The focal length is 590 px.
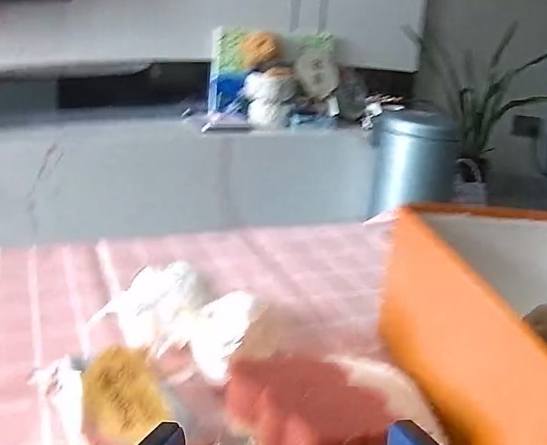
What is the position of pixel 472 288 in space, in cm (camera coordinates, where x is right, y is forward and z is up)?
(11.5, 32.4, -3.6)

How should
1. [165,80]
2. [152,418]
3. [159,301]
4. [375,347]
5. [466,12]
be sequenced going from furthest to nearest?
[466,12] → [165,80] → [375,347] → [159,301] → [152,418]

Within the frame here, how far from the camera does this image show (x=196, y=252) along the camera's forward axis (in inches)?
23.97

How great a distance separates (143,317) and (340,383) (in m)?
0.150

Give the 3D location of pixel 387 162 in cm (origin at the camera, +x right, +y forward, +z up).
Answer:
(32.9, 168.4, 17.9)

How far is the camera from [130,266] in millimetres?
569

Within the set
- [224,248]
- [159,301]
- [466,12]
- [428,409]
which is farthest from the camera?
[466,12]

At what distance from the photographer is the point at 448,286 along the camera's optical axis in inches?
13.93

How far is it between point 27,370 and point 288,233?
0.359 meters

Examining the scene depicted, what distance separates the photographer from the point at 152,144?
1.564m

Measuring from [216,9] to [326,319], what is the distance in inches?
58.11

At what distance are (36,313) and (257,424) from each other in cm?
26.2

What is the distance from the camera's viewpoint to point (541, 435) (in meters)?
0.245

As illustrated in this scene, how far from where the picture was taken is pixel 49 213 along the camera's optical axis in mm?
1519

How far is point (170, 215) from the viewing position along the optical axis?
5.410 feet

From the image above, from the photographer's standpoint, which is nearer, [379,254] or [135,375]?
[135,375]

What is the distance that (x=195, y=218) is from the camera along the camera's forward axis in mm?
1680

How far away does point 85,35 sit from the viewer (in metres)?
1.637

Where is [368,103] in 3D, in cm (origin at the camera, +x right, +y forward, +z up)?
(31.5, 193.5, 40.3)

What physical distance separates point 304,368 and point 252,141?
1.370 meters

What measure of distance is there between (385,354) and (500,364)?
0.166m

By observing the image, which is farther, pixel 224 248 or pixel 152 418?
pixel 224 248

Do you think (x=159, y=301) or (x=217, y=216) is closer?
(x=159, y=301)
